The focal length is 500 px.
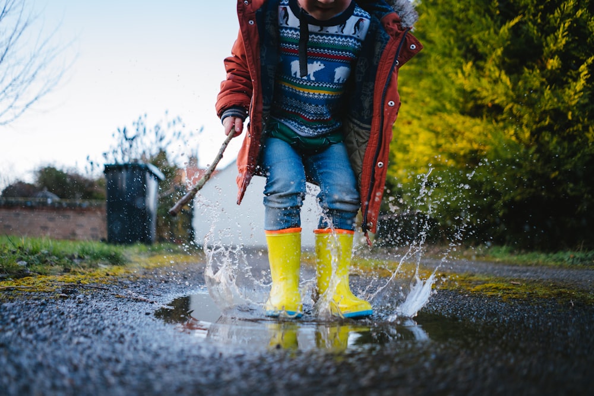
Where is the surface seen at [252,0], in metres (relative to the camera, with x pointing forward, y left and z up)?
(2.18, 0.20, 0.87)

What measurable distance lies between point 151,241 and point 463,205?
4.67 meters

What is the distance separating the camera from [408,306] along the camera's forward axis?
89.4 inches

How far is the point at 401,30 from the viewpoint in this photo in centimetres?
235

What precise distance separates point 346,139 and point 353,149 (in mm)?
75

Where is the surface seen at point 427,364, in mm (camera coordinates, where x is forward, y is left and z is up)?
(1260, -331, -424)

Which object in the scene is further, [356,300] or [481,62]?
[481,62]

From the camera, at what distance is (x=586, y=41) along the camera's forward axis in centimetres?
488

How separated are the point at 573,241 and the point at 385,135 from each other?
160 inches

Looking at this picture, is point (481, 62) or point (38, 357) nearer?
point (38, 357)

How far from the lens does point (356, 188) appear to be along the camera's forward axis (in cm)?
240

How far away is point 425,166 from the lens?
653 cm

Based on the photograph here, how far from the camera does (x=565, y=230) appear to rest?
17.6 feet

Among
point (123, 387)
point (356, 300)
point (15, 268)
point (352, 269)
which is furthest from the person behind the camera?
point (352, 269)

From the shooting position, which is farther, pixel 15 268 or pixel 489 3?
pixel 489 3

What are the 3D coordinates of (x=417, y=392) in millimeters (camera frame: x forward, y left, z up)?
(1053, -256, -414)

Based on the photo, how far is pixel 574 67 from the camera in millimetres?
5031

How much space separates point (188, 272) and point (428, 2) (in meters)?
4.73

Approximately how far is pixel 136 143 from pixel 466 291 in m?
6.26

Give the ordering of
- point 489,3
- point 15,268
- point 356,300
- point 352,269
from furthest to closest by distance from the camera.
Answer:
point 489,3 → point 352,269 → point 15,268 → point 356,300

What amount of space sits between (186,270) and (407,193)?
10.8 ft

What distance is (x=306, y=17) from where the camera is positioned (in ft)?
7.35

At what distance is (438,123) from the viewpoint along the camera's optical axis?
6266mm
